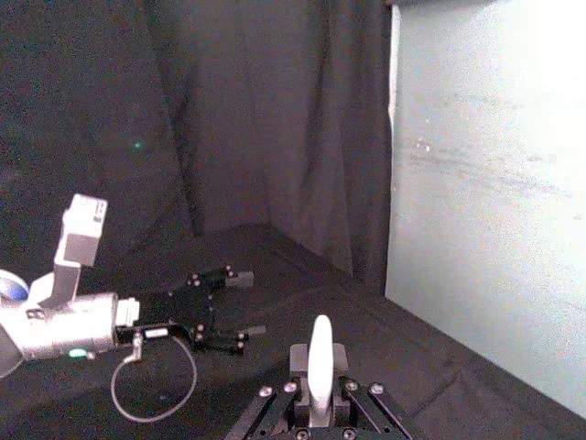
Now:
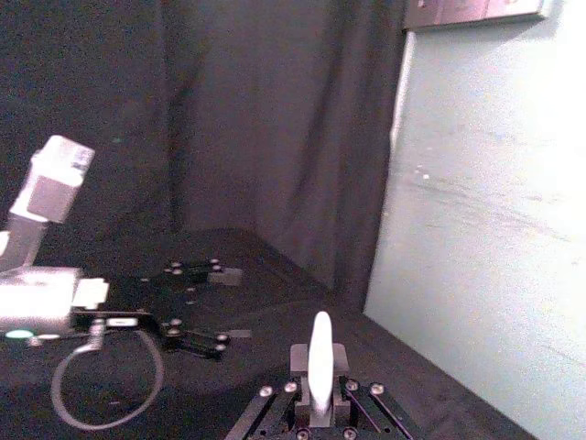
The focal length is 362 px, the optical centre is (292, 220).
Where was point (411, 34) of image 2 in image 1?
[395, 8]
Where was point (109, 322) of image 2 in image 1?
[146, 334]
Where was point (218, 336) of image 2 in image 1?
[238, 335]
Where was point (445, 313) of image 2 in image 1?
[462, 278]
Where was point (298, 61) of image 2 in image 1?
[287, 56]
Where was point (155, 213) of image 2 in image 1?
[176, 221]
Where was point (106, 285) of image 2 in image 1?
[138, 304]
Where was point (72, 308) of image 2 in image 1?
[114, 327]
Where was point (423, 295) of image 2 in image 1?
[439, 263]
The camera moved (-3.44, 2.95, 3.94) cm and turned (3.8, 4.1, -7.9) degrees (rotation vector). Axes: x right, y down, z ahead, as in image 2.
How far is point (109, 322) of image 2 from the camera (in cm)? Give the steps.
Same point in image 1: (146, 334)
Lens distortion: small
Corrected for the turn = (146, 334) rotated by (-3.8, -4.1, 7.9) degrees = (94, 341)
Parallax in y = 341 - 322 = 19 px
Pixels from centre = 341 - 220 = 121 px
Depth = (focal length * move down - pixels from centre * move ahead) / parallax = (362 * 2.95 - 121 * 3.94) / 19 = (1067.9 - 476.74) / 19 = 591.16 / 19 = 31.1 cm
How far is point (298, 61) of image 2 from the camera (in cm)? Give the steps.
Same point in image 1: (287, 56)
Lens distortion: small
Corrected for the turn = (287, 56) rotated by (-3.8, -4.1, 7.9) degrees = (282, 83)
Parallax in y = 83 - 61 = 22 px
Pixels from centre = 83 - 220 = -137 px
Depth = (focal length * move down - pixels from centre * move ahead) / parallax = (362 * 2.95 - (-137) * 3.94) / 22 = (1067.9 - (-539.78)) / 22 = 1607.68 / 22 = 73.1 cm
